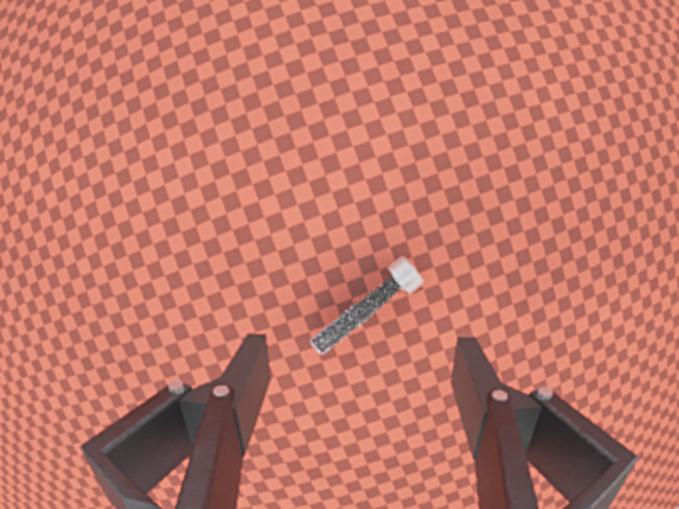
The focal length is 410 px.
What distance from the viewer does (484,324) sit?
0.624 feet

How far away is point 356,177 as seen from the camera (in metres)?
0.182

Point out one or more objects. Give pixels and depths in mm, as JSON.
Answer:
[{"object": "bolt", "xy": [368, 305], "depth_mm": 178}]

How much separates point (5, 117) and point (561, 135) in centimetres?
31.1

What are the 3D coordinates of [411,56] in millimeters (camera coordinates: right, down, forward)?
(34, -93, 176)

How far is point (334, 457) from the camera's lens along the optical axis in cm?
19.8

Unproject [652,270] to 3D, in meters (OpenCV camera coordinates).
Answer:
(0.181, 0.011, 0.188)

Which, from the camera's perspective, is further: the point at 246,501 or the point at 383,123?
the point at 246,501

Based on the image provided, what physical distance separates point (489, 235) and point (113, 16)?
22.7 centimetres

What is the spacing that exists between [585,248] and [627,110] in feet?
0.275

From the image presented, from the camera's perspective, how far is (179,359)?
0.627 feet

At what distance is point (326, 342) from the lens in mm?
178

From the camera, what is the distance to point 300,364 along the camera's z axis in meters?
0.192

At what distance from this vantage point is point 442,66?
17.6 centimetres

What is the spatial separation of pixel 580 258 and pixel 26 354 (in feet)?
1.046

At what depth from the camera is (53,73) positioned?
0.569ft
